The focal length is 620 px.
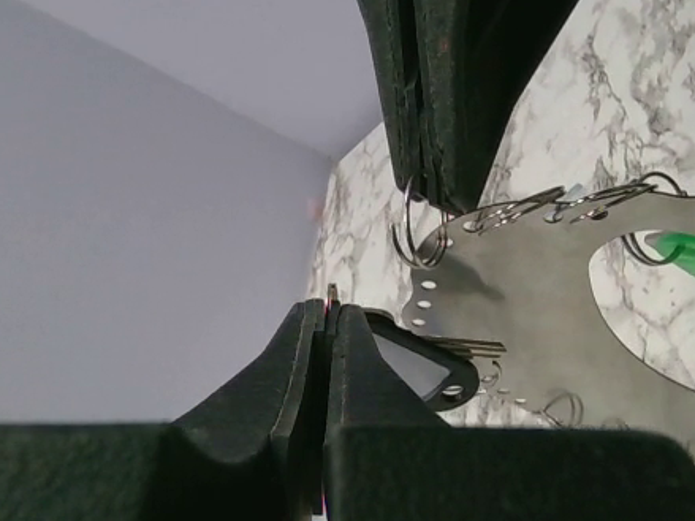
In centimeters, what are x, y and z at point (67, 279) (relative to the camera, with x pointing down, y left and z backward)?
(2.2, 32.5, -72.4)

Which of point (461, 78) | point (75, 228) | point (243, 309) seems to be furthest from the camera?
point (243, 309)

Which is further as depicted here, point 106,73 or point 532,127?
point 106,73

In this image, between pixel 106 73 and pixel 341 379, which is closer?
pixel 341 379

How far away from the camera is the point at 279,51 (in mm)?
847

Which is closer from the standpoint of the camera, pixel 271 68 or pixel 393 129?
pixel 393 129

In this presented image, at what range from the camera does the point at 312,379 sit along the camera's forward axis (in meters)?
0.101

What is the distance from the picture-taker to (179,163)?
86.7 cm

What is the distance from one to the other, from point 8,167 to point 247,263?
0.317 m

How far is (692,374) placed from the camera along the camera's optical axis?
0.344m

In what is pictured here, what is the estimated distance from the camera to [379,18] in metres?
0.130

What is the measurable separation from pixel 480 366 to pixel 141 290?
660mm

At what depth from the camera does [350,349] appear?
11.3cm

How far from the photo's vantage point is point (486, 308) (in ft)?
0.540

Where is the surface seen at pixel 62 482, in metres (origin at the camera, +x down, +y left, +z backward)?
(0.012, 0.015, -0.033)

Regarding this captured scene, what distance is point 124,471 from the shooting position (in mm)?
33

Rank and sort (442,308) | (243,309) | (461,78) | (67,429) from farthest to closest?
(243,309) → (442,308) → (461,78) → (67,429)

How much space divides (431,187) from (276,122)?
860mm

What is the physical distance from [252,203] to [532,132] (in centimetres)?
46.4

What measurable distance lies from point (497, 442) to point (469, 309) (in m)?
0.132

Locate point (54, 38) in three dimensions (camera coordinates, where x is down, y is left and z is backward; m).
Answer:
(-0.299, 0.395, -0.829)

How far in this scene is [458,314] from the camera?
16.4 centimetres

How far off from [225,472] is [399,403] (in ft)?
0.157
